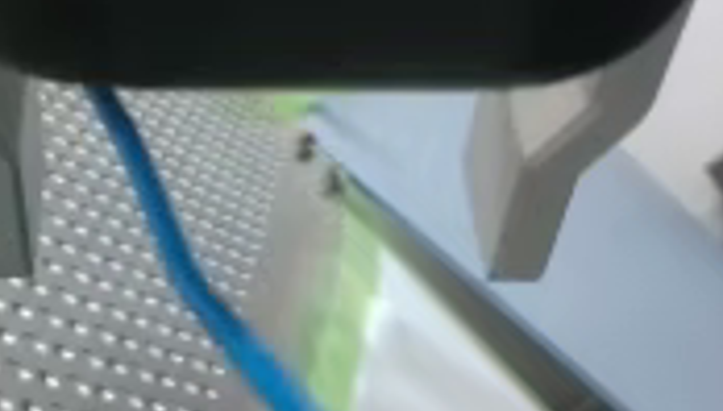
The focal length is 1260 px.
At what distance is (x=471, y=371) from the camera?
0.820 metres

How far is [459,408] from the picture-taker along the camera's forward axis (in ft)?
2.464

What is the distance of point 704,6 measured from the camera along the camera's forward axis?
150.8 centimetres

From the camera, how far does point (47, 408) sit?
0.388m

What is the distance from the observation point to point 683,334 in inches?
44.83

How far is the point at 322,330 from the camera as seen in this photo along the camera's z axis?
0.643 meters

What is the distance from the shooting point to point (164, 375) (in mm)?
469

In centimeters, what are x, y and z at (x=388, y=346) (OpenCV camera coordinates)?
(1.4, 7.8, 71.1)

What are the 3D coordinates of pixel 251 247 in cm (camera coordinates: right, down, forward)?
(-5.5, 2.1, 63.3)

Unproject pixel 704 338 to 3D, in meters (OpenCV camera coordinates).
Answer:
(0.296, 0.116, 1.174)

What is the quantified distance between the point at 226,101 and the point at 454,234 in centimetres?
24.4

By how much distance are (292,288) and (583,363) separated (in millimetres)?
367

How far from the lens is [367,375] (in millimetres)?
655

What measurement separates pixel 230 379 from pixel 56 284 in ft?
0.320

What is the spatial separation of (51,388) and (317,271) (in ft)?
1.008

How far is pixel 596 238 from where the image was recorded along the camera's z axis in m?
1.155
